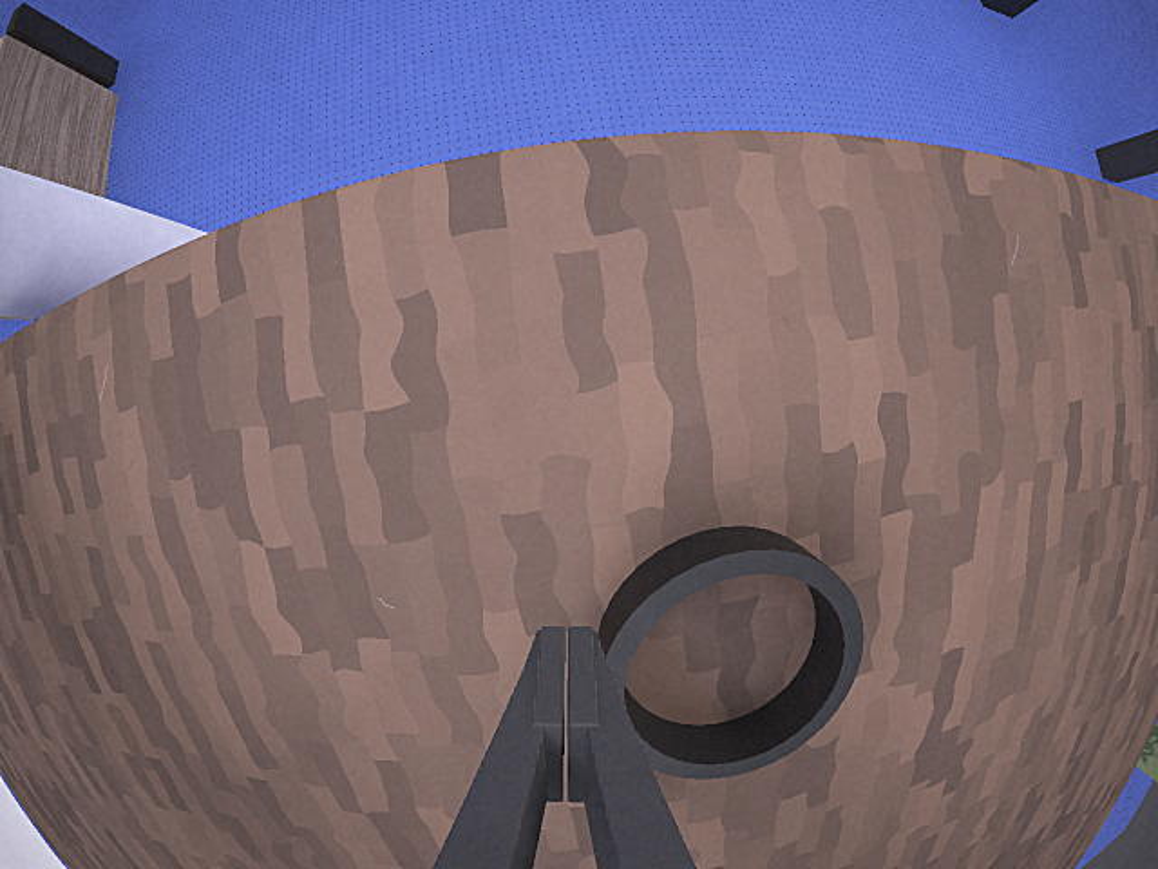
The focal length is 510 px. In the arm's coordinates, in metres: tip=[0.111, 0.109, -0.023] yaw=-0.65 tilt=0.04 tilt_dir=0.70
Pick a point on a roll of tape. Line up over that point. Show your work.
Roll of tape: pixel (775, 716)
Going straight down, the gripper lands at: (566, 589)
Offset right in the picture ≈ 0.080 m
Offset up in the picture ≈ -0.054 m
Picture right, in the arm's axes = (cos(yaw), sin(yaw)) = (cos(-0.65), sin(-0.65)) = (0.796, -0.605)
Picture up, in the arm's axes = (-sin(yaw), cos(yaw)) = (0.605, 0.796)
Move = offset right × picture right + offset up × picture up = 0.080 × (0.796, -0.605) + (-0.054) × (0.605, 0.796) = (0.031, -0.091) m
Target = tip + move = (0.111, 0.109) + (0.031, -0.091) = (0.142, 0.018) m
Distance to move = √(0.031² + (-0.091)²) = 0.096 m
Lined up before the move (within 0.02 m)? 0.096 ≥ 0.02, so no
